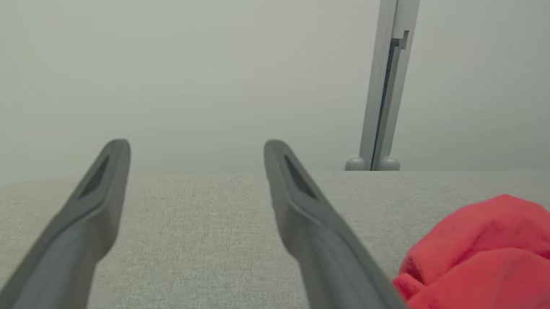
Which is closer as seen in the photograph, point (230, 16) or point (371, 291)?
point (371, 291)

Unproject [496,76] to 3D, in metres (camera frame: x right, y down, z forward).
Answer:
(0.427, -0.155, 0.757)

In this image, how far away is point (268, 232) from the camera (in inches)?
14.10

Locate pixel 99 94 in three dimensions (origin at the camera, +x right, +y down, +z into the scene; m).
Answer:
(-0.363, -0.123, 0.680)

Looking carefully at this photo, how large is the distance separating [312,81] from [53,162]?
1.969 ft

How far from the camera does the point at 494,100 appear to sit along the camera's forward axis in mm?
781

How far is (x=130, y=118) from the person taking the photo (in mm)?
711

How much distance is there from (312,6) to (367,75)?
0.176 metres

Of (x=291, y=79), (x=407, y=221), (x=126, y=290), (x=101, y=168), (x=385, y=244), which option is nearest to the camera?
(x=101, y=168)

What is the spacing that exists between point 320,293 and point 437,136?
2.639 ft

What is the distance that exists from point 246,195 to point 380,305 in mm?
363

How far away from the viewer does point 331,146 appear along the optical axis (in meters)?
0.790

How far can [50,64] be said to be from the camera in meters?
0.640

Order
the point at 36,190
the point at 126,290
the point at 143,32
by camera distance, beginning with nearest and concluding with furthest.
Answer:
the point at 126,290 < the point at 36,190 < the point at 143,32

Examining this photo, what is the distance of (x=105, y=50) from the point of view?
0.641 metres

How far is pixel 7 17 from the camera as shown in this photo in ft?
1.929

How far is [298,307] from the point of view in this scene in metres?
0.280

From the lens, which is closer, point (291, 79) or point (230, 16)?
point (230, 16)

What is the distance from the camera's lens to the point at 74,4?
0.595 meters

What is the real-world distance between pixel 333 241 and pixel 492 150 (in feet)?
2.875

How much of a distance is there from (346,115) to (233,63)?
0.256 metres

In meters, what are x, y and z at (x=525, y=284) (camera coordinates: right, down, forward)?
(0.134, 0.070, 0.221)

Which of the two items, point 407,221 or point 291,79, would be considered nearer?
point 407,221
